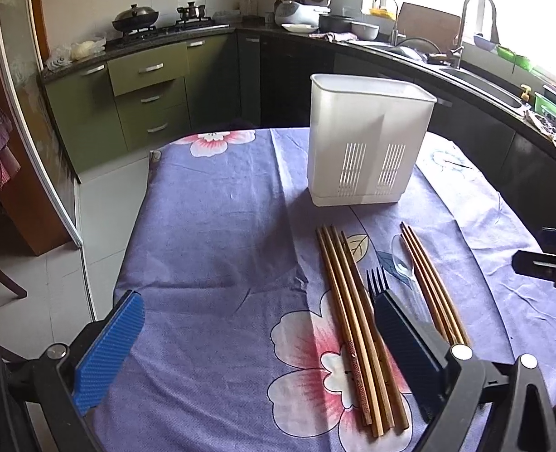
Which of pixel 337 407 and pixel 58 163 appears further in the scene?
pixel 58 163

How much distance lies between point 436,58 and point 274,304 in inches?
51.91

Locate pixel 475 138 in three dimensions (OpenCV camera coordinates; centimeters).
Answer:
(65.3, -27.7, 71.2)

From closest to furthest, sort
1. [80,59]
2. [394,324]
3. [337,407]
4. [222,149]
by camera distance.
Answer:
[394,324], [337,407], [222,149], [80,59]

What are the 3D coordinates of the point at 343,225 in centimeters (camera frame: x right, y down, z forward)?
(8.2, -0.1, 34.4)

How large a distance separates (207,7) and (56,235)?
6.709ft

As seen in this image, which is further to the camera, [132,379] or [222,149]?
[222,149]

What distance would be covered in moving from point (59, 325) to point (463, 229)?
137.8cm

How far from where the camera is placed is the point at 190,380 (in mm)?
207

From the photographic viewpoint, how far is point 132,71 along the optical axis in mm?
1237

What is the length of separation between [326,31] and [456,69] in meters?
0.701

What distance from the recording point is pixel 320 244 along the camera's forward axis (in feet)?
1.048

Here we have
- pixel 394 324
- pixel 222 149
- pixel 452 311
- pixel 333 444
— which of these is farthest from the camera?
pixel 222 149

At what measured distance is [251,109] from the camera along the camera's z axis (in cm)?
185.4

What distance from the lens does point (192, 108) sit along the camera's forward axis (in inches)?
68.30

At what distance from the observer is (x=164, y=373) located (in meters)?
0.207

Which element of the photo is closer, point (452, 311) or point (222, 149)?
point (452, 311)

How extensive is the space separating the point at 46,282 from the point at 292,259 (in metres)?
1.372

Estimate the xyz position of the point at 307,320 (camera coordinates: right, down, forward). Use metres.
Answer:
(0.028, 0.089, 0.252)

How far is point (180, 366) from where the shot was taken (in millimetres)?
215

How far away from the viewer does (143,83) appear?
4.358 ft

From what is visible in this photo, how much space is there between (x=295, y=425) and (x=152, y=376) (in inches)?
5.10

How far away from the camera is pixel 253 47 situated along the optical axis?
147.0cm
